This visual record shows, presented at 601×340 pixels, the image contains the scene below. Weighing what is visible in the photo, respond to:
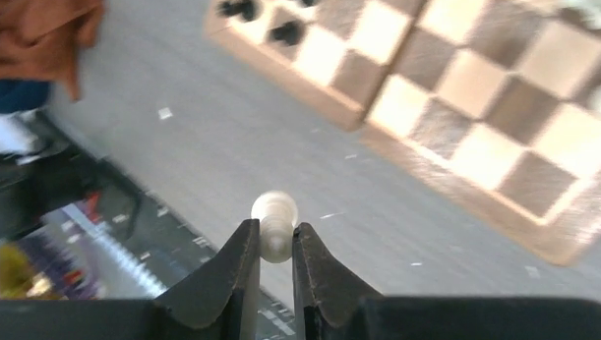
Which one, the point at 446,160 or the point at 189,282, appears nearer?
the point at 189,282

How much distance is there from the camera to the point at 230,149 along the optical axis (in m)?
0.384

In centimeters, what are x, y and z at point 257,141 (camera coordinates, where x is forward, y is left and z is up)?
(36.5, 3.7, 2.4)

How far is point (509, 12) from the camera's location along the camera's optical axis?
0.731 feet

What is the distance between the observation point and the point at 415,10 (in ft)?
0.806

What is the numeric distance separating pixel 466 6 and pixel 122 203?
407 mm

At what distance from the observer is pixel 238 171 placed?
0.387 metres

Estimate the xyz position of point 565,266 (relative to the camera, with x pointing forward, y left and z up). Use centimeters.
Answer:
(27.0, -16.6, -6.1)

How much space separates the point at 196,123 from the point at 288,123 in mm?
102

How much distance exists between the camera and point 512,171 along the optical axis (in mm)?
244

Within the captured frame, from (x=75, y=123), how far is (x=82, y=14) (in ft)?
0.484

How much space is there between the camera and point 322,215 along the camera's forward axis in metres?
0.354

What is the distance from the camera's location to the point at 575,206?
0.234 m

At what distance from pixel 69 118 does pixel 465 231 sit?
17.91 inches

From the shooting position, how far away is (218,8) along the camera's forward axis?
31.5 centimetres

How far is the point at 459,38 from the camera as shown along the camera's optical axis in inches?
9.38

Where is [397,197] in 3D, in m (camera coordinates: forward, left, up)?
(0.314, -0.071, -0.020)

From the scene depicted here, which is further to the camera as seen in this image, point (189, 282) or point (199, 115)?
point (199, 115)

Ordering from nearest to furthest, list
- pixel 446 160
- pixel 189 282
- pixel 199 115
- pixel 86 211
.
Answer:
pixel 189 282 → pixel 446 160 → pixel 199 115 → pixel 86 211

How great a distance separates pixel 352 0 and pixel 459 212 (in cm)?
15.7

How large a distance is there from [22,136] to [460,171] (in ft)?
1.833

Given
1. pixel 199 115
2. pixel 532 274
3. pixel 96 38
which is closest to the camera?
pixel 532 274

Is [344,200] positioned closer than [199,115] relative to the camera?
Yes
